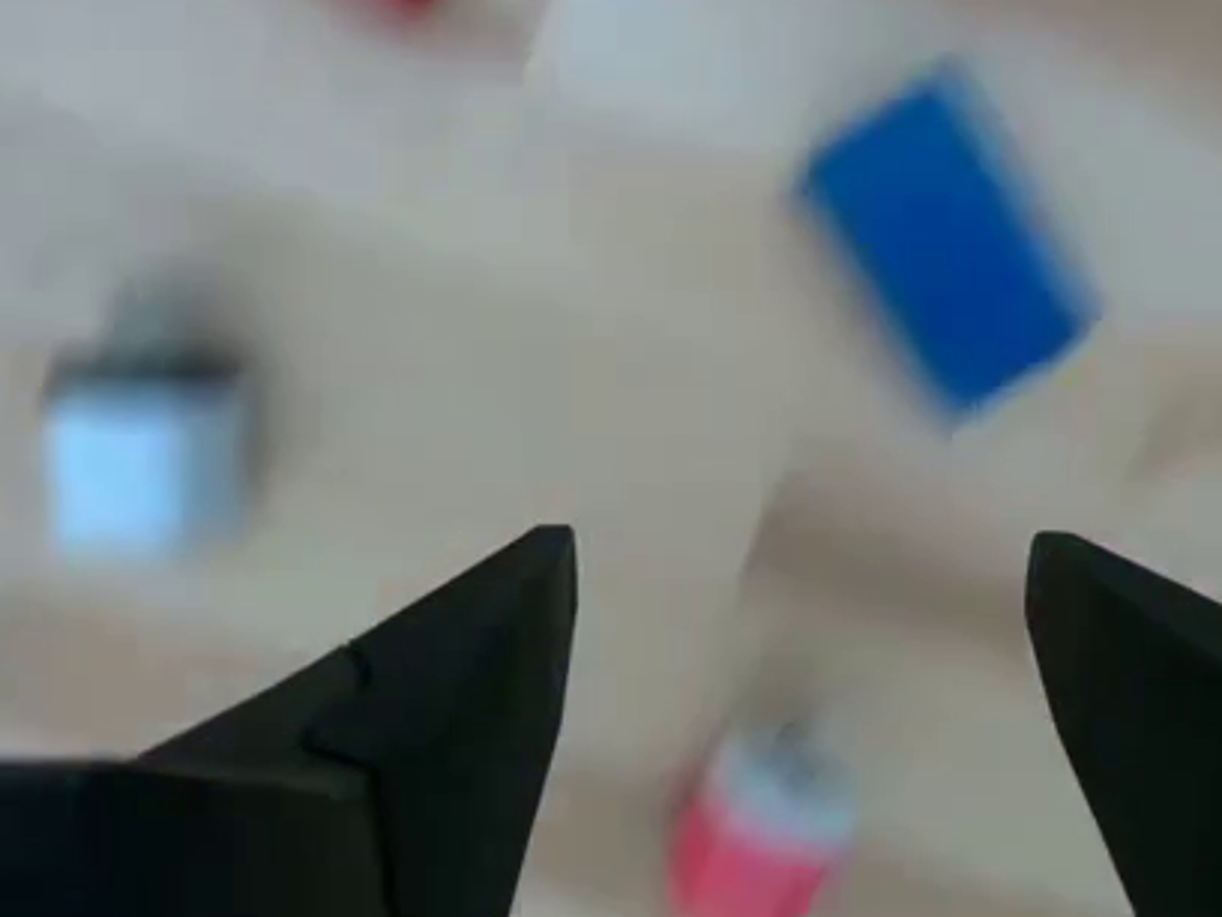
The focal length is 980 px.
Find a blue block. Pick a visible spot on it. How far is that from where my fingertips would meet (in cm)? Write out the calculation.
Where the fingertips would meet: at (810, 570), depth ≈ 10.9 cm
Blue block: at (935, 229), depth ≈ 19.0 cm
Ahead = object depth − fingertip depth = 19.0 − 10.9 = 8.1 cm
Right of the fingertips ≈ 3.2 cm
Down from the fingertips ≈ -5.3 cm
Total distance = √(ahead² + right² + down²) = √(8.1² + 3.2² + (-5.3)²) = 10.2 cm
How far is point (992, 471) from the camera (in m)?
0.21
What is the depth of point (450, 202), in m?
0.20
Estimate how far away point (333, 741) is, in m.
0.06
